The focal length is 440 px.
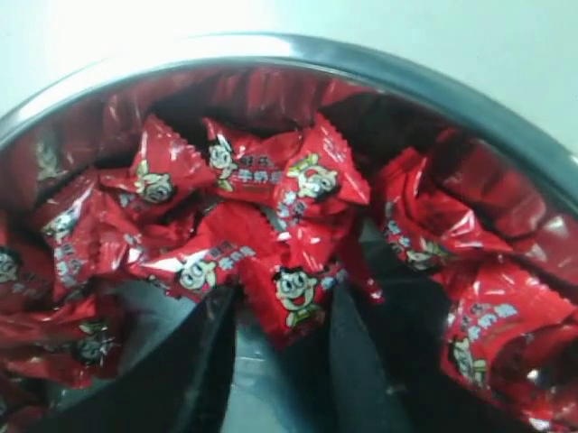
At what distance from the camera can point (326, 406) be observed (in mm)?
131

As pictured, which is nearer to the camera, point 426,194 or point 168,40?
point 426,194

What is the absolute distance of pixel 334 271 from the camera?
118 millimetres

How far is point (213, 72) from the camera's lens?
0.120 metres

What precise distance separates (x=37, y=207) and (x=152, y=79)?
0.062 meters

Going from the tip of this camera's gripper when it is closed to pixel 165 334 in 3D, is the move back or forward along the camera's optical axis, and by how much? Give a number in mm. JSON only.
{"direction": "forward", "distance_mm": 26}

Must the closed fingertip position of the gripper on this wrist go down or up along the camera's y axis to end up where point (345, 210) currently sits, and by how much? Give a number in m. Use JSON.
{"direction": "up", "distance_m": 0.028}

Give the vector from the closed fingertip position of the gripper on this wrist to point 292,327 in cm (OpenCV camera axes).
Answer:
(0.2, 0.2, -0.5)

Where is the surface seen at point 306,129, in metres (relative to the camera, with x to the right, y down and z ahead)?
(0.006, -0.020, 0.131)

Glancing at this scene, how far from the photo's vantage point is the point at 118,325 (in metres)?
0.147

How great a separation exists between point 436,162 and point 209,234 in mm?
66

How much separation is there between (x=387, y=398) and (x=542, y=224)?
0.188ft

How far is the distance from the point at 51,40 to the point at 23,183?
7.5 centimetres

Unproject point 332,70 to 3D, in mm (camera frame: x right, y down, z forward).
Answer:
(11, -30, 106)

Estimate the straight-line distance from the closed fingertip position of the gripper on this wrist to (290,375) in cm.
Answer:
2.6

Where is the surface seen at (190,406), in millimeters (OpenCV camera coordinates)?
(-14, 30, 65)

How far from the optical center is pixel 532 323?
102 mm

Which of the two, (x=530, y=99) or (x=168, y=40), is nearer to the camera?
(x=530, y=99)

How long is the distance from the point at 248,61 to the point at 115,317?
92 millimetres

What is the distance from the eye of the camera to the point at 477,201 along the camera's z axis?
11.1cm

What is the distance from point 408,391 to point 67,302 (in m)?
0.112

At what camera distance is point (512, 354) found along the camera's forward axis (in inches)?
4.06

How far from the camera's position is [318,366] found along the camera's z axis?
0.435 ft

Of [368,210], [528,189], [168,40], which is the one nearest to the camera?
[528,189]

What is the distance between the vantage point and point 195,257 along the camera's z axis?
126mm

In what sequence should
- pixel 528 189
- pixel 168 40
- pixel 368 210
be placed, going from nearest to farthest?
pixel 528 189, pixel 368 210, pixel 168 40

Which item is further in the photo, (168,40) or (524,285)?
(168,40)
